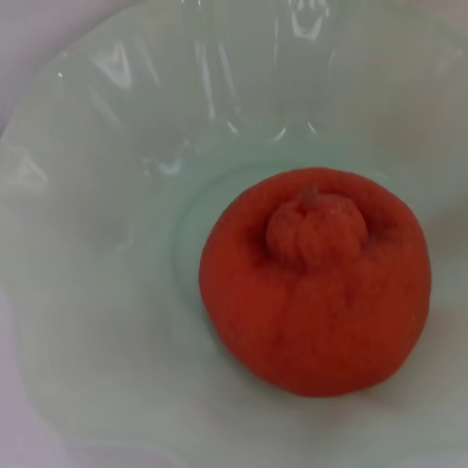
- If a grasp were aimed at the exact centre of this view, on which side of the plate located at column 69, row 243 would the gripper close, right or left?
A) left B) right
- B
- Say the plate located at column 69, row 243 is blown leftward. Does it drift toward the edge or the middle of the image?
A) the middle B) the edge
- B
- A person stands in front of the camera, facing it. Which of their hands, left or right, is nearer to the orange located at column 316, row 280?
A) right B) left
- B
